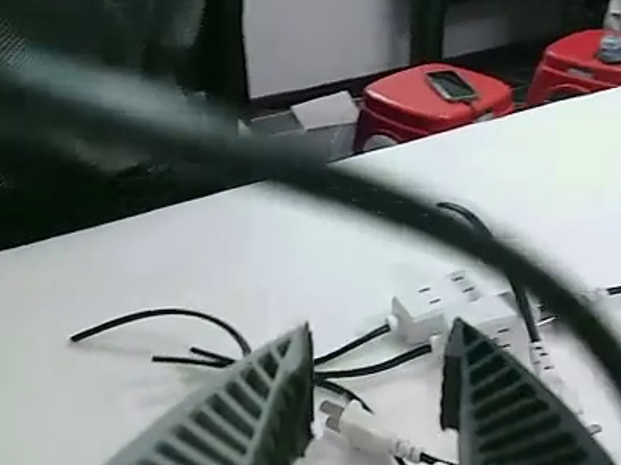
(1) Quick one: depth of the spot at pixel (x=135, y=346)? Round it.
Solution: ~14 in
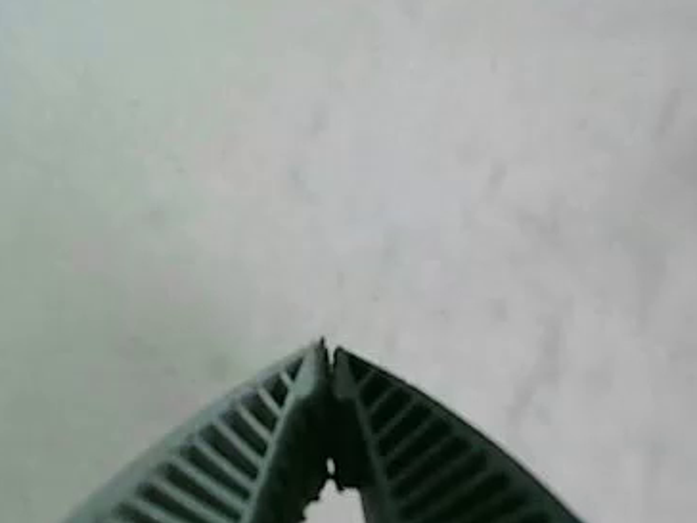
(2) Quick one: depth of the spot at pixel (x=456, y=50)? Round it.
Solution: ~9 in
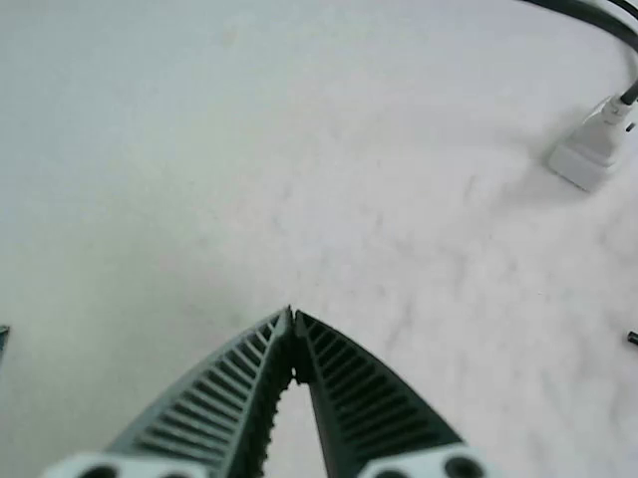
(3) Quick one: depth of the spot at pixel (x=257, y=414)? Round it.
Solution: ~3 in
